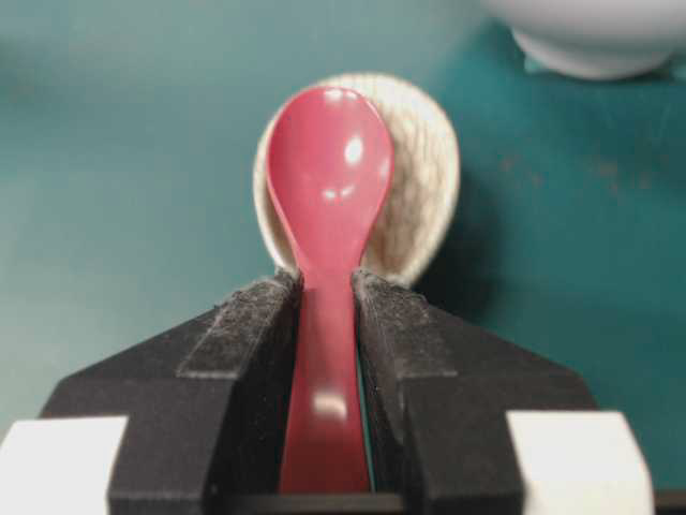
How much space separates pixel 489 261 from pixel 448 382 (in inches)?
5.48

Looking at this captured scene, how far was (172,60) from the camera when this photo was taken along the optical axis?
287 mm

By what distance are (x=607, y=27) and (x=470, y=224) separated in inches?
2.79

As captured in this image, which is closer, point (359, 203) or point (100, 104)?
point (359, 203)

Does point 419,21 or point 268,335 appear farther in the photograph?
point 419,21

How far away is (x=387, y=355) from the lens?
0.104 m

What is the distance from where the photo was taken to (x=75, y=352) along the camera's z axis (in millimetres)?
215

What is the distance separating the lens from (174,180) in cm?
25.0

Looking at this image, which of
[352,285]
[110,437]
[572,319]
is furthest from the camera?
[572,319]

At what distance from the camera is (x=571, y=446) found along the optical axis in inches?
3.03

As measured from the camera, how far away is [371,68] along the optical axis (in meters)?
0.273

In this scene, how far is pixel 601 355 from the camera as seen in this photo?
0.654ft

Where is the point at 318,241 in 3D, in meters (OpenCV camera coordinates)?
(-0.005, -0.006, 0.165)

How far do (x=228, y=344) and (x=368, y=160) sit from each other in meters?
0.092

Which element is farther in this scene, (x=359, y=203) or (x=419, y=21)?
(x=419, y=21)

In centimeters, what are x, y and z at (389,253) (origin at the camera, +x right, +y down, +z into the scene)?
(1.5, -0.4, 20.2)

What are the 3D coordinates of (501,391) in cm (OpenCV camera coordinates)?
(1.9, 1.5, 8.3)

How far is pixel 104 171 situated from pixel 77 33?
3.39 inches

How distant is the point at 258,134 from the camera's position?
25.9 cm

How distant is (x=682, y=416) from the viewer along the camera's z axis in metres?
0.187

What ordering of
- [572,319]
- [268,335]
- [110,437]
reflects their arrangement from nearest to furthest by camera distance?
[110,437] → [268,335] → [572,319]

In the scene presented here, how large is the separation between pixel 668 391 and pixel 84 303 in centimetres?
17.8

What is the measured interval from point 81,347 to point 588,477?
17.6cm
